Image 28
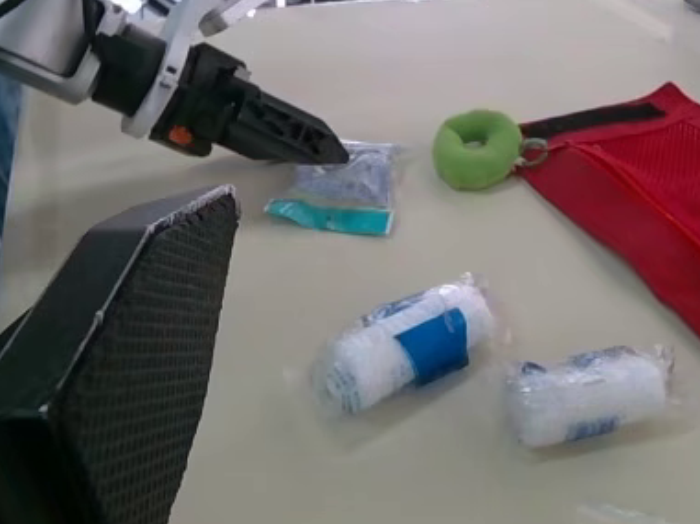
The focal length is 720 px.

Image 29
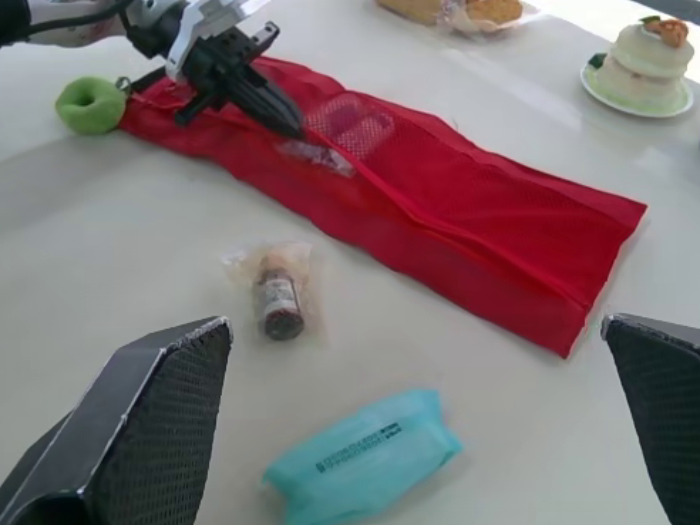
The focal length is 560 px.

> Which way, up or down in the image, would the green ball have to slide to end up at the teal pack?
Down.
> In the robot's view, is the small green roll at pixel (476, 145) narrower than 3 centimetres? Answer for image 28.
No.
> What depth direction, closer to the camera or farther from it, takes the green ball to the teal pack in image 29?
Closer.
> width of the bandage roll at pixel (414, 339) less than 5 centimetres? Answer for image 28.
Yes.
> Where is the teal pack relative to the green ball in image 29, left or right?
Right.
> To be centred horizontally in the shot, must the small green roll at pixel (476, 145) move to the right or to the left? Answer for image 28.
Left.
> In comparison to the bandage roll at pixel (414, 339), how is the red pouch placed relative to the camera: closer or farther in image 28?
Farther.
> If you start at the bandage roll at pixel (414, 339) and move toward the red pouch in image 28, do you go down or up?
Up.
